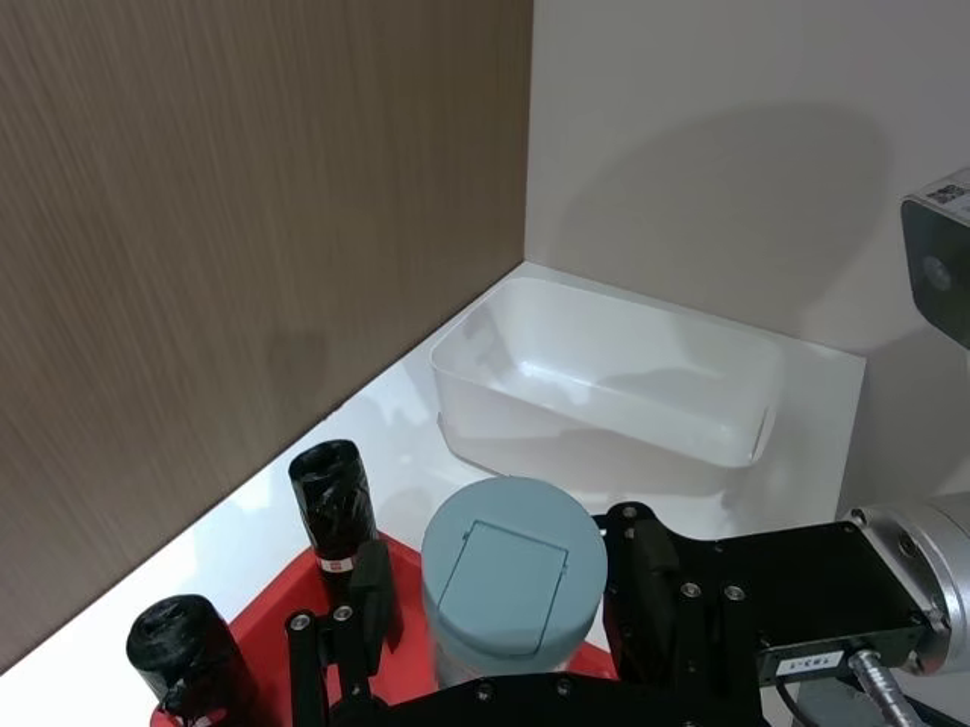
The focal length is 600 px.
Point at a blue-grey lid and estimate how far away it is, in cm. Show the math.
Position in the image: (513, 553)
Endpoints: (423, 575), (605, 575)
Apparent size = 605 - 423 = 182 px
Physical size ≈ 5.3 cm
Depth = focal length · physical size / apparent size = 600 · 5.3 / 182 = 17.5 cm
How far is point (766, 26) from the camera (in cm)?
62.7
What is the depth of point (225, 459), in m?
0.557
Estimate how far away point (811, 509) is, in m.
0.561
